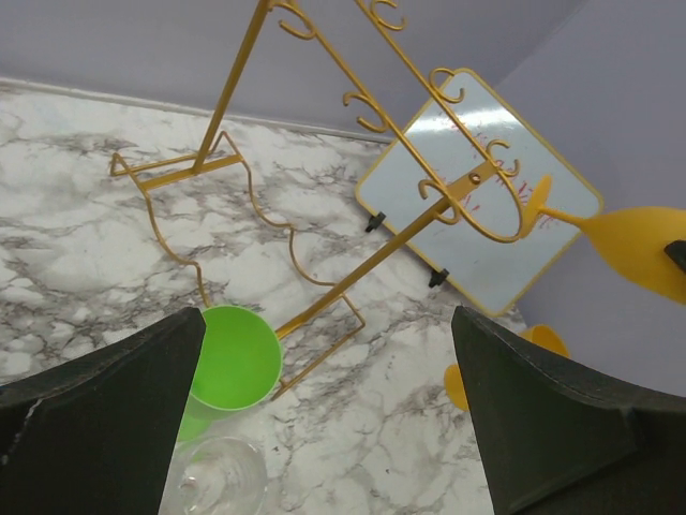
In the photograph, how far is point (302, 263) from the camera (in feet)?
2.025

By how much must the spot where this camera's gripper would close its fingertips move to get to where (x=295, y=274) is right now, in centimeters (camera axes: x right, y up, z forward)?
(-6.6, 0.3, 45.1)

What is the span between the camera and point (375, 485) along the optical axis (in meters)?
0.512

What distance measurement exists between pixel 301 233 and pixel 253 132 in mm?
197

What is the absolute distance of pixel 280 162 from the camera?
27.30 inches

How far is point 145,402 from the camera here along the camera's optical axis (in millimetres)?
106

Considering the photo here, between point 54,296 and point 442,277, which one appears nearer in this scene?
point 54,296

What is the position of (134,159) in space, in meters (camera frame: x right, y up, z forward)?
(-0.279, 0.136, 0.549)

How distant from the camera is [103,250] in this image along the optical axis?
0.471 m

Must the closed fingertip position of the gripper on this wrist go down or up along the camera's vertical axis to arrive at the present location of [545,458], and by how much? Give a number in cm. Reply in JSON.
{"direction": "down", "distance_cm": 2.0}

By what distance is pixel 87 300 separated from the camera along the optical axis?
1.433ft

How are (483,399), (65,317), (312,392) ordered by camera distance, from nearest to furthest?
(483,399)
(65,317)
(312,392)

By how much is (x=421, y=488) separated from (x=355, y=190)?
1.589 feet

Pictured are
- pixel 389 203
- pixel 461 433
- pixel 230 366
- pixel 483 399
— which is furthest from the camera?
pixel 389 203

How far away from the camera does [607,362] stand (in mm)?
782

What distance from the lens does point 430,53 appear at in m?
0.738

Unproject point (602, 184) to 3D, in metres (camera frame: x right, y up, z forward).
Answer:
(0.475, 0.146, 0.771)

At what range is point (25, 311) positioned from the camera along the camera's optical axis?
0.403 metres

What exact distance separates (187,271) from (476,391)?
17.93 inches

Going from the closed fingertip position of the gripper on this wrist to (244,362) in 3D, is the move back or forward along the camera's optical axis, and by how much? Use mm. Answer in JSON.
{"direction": "forward", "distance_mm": 223}

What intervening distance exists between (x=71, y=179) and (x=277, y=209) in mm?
266

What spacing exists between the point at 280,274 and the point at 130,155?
25.1 centimetres

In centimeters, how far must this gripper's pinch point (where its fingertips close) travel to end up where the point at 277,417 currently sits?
38.1

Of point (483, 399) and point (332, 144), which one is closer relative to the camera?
point (483, 399)

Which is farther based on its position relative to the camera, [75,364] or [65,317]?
[65,317]

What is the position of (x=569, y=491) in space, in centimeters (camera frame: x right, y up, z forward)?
(4.0, -4.1, 7.4)

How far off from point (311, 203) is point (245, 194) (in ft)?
0.367
